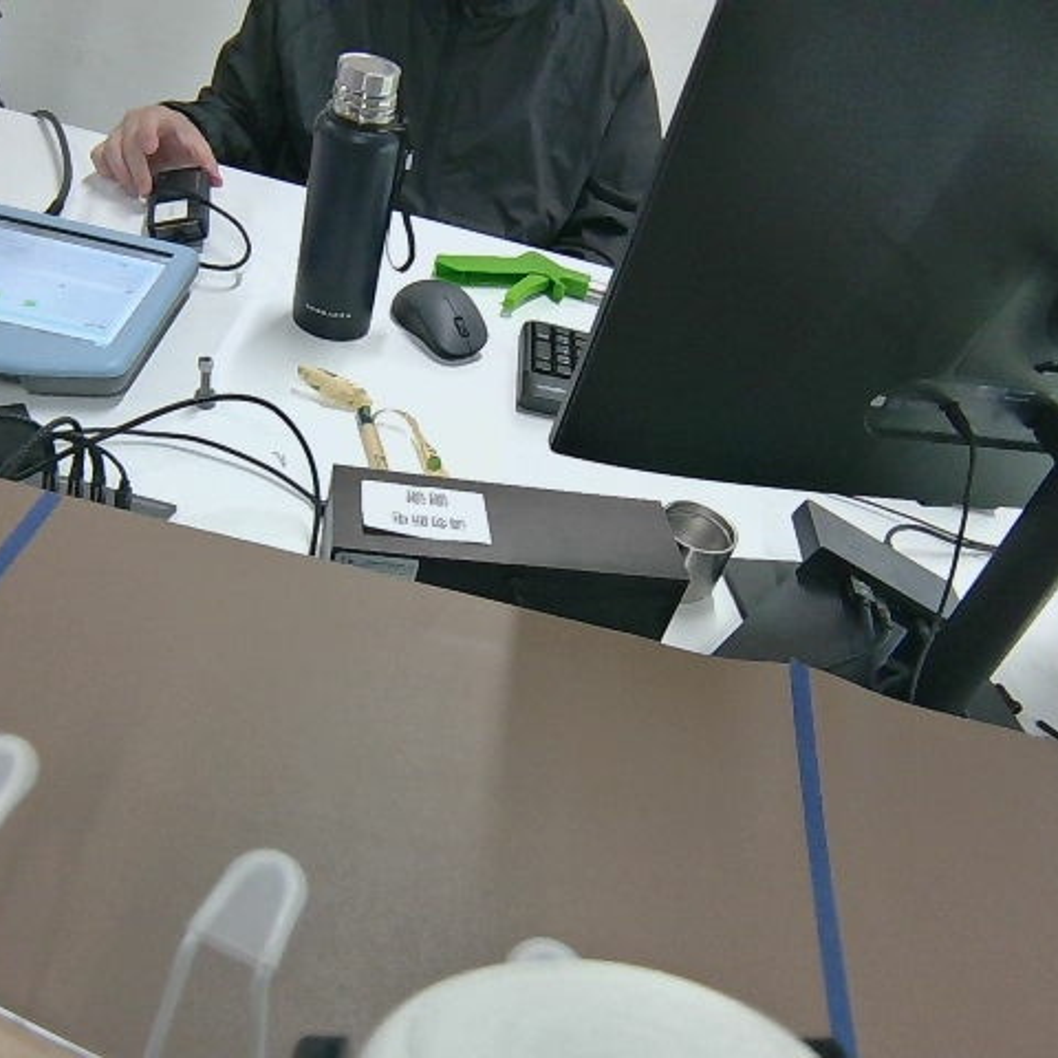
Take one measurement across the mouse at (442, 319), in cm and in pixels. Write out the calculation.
Real size ≈ 6.3 cm
Edges: (420, 342), (467, 295)
Apparent size = √((467 − 420)² + (342 − 295)²) = 66 px
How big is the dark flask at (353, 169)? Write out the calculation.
Real size ≈ 22.8 cm
Edges: (332, 339), (368, 56)
Apparent size = √((368 − 332)² + (339 − 56)²) = 285 px
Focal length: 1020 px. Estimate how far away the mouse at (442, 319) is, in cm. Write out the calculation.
Distance from the camera = focal length × real size ÷ apparent size = 1020 × 6.3 ÷ 66 = 97.4 cm
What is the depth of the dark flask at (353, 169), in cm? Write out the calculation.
Distance from the camera = focal length × real size ÷ apparent size = 1020 × 22.8 ÷ 285 = 81.6 cm
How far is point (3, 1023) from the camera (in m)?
0.176
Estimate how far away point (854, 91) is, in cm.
45.6
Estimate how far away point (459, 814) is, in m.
0.430
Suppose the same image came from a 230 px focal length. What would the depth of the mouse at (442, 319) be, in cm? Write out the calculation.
Distance from the camera = focal length × real size ÷ apparent size = 230 × 6.3 ÷ 66 = 22.0 cm
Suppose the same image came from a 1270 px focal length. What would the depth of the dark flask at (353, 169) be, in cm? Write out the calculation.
Distance from the camera = focal length × real size ÷ apparent size = 1270 × 22.8 ÷ 285 = 101.6 cm
